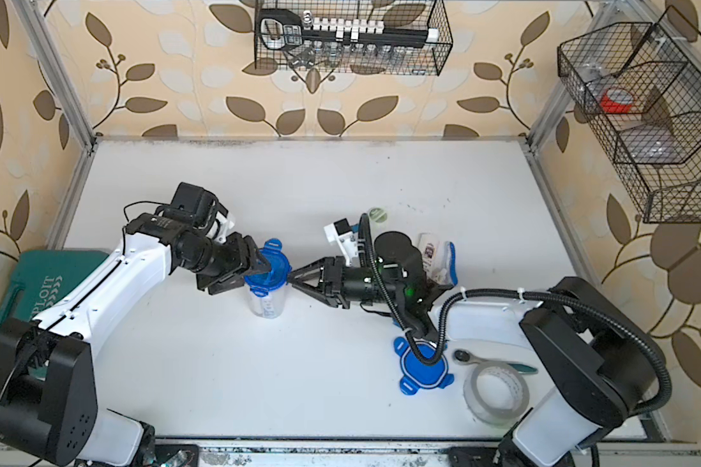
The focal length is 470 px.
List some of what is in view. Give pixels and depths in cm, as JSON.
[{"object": "left clear toiletry cup", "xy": [270, 306], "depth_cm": 87.1}, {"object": "clear tape roll", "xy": [496, 393], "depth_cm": 83.1}]
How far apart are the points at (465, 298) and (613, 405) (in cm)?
20.0
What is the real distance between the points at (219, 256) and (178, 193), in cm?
12.1
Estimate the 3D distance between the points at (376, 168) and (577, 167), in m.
0.47
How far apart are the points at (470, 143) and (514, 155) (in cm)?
11.1
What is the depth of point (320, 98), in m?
1.17
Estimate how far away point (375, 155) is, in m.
1.20
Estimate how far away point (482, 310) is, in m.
0.58
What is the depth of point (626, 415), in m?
0.45
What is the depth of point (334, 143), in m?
1.23
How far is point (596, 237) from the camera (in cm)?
104.1
